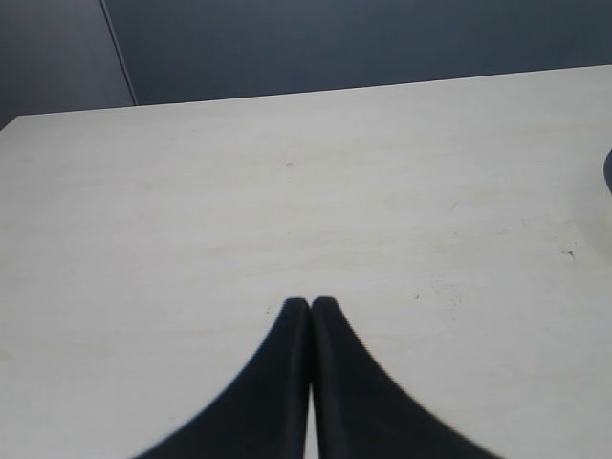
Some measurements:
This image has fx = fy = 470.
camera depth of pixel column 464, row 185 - 46.5 centimeters
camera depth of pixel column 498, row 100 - 61.3 centimeters
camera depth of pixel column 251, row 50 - 92.4 centimeters
